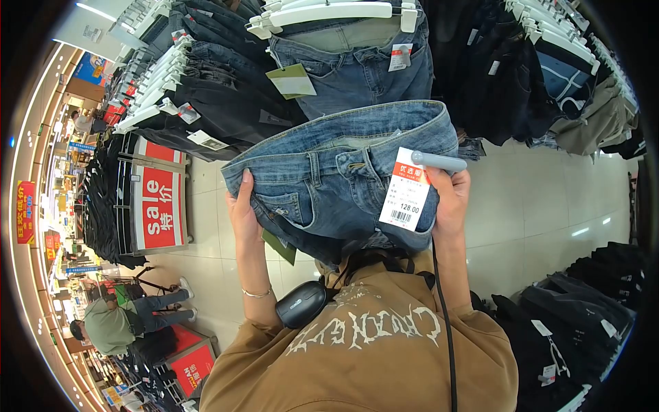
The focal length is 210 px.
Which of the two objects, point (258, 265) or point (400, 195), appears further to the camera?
point (258, 265)

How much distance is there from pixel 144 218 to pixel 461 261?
68.38 inches

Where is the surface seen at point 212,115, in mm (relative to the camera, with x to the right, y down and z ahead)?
(-329, -256, 477)

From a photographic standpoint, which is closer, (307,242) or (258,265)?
(258,265)

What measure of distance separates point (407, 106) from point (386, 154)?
63 mm

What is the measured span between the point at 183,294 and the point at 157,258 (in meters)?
0.836

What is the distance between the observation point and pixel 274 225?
0.324 metres

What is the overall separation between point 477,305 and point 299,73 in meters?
1.176

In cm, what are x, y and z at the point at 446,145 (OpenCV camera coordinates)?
(11.9, -6.4, 18.8)

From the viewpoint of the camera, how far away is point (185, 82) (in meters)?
0.342

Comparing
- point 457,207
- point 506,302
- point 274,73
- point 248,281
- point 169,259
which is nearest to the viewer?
point 457,207

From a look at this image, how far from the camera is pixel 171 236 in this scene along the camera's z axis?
131.2cm

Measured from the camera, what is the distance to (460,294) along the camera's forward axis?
0.265 metres

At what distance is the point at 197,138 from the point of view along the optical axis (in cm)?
53.1

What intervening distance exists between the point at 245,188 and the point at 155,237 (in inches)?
59.73

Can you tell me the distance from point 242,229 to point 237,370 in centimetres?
21.0

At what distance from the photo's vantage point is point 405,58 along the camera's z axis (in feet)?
1.077

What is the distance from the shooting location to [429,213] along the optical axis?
0.225m

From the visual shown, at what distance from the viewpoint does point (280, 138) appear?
280 mm

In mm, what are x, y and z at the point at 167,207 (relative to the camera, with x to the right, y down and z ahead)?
(-1307, -8, 1321)

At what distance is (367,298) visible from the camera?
0.993ft

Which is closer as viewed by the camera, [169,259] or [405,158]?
[405,158]

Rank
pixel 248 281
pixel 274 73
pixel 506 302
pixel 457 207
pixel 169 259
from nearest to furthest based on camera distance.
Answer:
1. pixel 457 207
2. pixel 248 281
3. pixel 274 73
4. pixel 506 302
5. pixel 169 259
